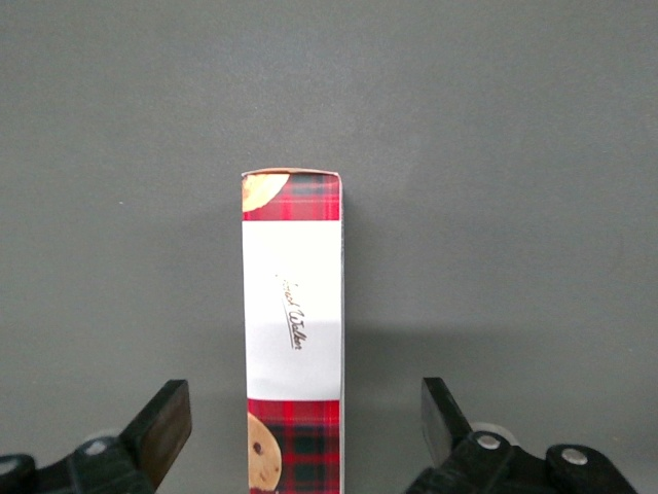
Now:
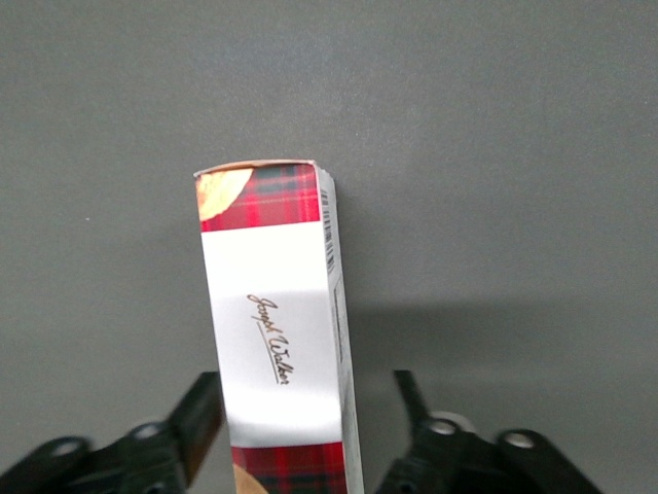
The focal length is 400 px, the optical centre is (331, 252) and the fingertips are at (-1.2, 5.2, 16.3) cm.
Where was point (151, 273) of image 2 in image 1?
[174, 255]
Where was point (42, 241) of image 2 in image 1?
[77, 219]
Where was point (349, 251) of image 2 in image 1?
[350, 252]
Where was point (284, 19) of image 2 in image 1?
[313, 49]
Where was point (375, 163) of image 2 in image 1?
[379, 179]
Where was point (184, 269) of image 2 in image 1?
[204, 255]
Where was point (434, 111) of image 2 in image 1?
[432, 140]
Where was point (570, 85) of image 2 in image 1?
[545, 131]
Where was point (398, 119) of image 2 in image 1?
[401, 144]
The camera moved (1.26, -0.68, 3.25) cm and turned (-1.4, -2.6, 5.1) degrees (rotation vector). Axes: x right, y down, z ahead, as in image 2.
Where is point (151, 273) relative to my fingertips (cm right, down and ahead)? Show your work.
Same point in image 1: (174, 255)
Lens distortion: small
With the camera's turn undone = (174, 255) rotated by (1.4, 2.6, -5.1) degrees = (195, 258)
Shift in x = 195 - 151 = 44 px
Pixels from centre = 195 - 331 = -136 px
Depth = (focal length * move right - pixels from centre * move ahead) / shift = (400 * 1.26 - (-136) * 3.25) / 44 = (504 - (-442)) / 44 = 946 / 44 = 21.5 cm
Right of the camera = (x - centre x) * depth / focal length = (151 - 331) * 21.5 / 400 = -9.7 cm
Down from the camera = (y - centre y) * depth / focal length = (273 - 252) * 21.5 / 400 = 1.1 cm
Offset = (right, down, depth) - fingertips = (-9.7, 1.1, 21.5) - (-1.2, 5.2, 16.3) = (-8.5, -4.1, 5.2) cm
Between the fingers? no
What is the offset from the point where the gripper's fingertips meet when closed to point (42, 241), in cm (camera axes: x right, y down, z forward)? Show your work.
Same point in image 1: (77, 219)
Lens distortion: small
With the camera's turn undone = (77, 219) rotated by (1.4, 2.6, -5.1) degrees = (99, 232)
Shift in x = 99 - 42 = 57 px
Pixels from centre = 99 - 331 = -232 px
Depth = (focal length * move right - pixels from centre * move ahead) / shift = (400 * 1.26 - (-232) * 3.25) / 57 = (504 - (-754)) / 57 = 1258 / 57 = 22.1 cm
Right of the camera = (x - centre x) * depth / focal length = (42 - 331) * 22.1 / 400 = -16.0 cm
Down from the camera = (y - centre y) * depth / focal length = (241 - 252) * 22.1 / 400 = -0.6 cm
Offset = (right, down, depth) - fingertips = (-16.0, -0.6, 22.1) - (-1.2, 5.2, 16.3) = (-14.8, -5.8, 5.8) cm
Between the fingers? no
